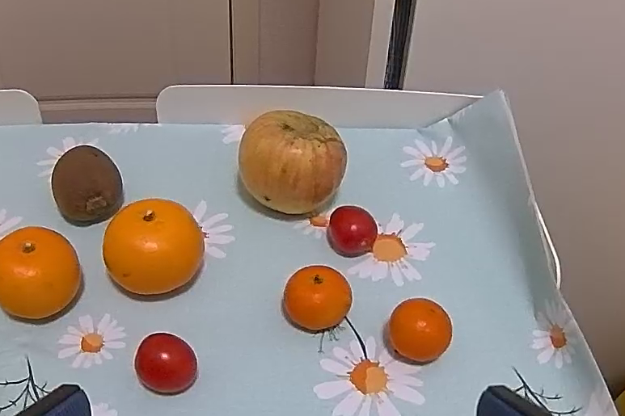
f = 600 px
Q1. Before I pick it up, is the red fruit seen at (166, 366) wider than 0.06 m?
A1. nope

